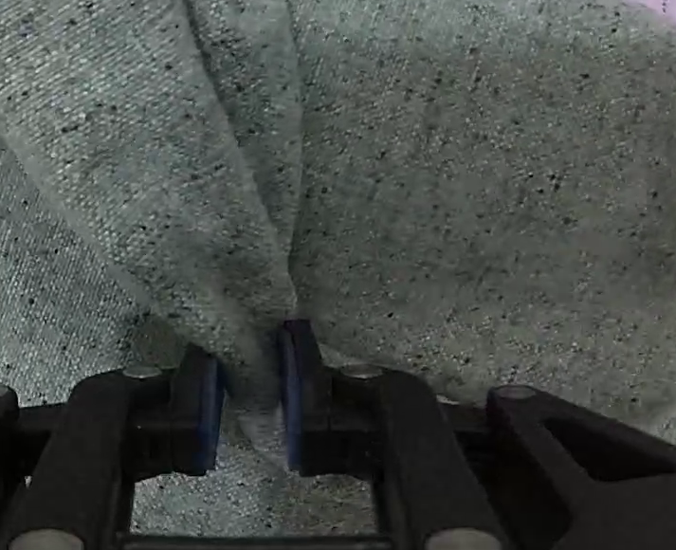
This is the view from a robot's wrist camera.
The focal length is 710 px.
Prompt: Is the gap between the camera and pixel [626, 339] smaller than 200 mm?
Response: yes

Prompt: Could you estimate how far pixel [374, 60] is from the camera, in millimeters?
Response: 147 mm

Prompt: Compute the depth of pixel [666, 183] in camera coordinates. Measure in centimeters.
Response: 16.1 cm

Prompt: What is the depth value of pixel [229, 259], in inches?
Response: 5.3 in

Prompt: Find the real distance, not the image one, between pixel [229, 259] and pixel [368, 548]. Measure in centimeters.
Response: 7.8 cm

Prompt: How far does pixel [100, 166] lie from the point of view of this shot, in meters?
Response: 0.126 m

